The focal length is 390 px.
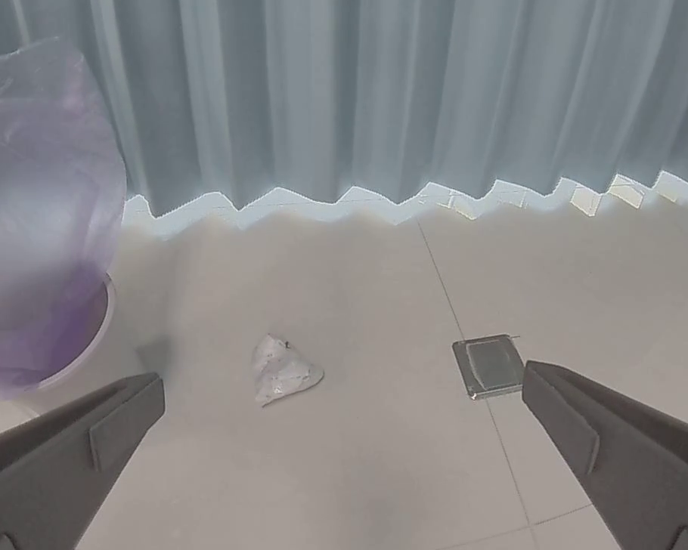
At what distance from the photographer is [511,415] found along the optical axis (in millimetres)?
586

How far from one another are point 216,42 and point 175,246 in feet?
1.49

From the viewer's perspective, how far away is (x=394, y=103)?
0.78m

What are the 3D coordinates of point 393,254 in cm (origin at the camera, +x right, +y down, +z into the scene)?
(10.6, -4.3, 83.4)

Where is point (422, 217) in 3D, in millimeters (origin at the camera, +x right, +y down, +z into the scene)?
(187, -134, 915)

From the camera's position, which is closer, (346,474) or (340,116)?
(346,474)

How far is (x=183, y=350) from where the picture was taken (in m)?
0.67

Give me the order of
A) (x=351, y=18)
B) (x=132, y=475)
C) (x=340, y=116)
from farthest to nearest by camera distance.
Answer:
(x=340, y=116) → (x=351, y=18) → (x=132, y=475)

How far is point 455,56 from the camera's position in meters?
0.72

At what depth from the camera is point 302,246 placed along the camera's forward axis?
849 mm

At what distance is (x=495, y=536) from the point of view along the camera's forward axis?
1.542ft

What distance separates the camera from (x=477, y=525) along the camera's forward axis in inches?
18.97

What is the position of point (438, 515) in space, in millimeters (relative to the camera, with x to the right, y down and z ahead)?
(123, 329, 495)

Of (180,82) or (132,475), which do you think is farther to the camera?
(180,82)

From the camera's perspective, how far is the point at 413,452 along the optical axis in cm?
55.7

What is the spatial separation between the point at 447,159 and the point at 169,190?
26.82 inches

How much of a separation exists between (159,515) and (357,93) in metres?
0.83

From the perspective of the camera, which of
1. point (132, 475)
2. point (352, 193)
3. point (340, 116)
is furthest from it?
point (352, 193)

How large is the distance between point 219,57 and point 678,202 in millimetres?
1315

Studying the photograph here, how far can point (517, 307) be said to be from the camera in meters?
0.73

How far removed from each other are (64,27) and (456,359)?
3.227 feet

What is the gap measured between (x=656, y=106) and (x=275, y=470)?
1.17 metres

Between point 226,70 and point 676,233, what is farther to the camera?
point 676,233
